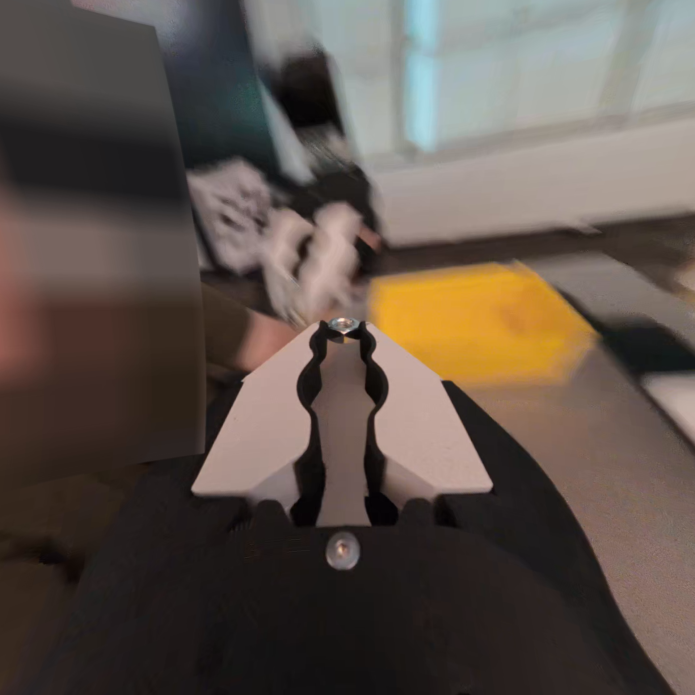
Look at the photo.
### Where along the depth axis is the spot at 631,222, counting from the camera (m)? Round it.
2.5 meters

### Where along the depth axis is the spot at 629,182, counting from the camera (m)? Round it.
2.4 meters

### Where along the depth axis is the spot at 487,236, counting from the camera (m)? Round it.
2.8 meters

### Where along the depth axis is the spot at 430,115, counting from the camera (m)? Round it.
2.4 meters

### Where along the depth axis is the spot at 393,5, counting from the camera (m)? Round it.
2.0 meters

### Where along the depth axis is the spot at 54,610, counting from the camera (m)? Round it.
0.2 meters

### From the camera's point of view, which is nearer: the silver nut at 341,326 or the spot at 186,481?
The spot at 186,481

### Calculate the distance from the spot at 631,222 to the silver nut at 341,326. [m] Round it.
3.6 meters

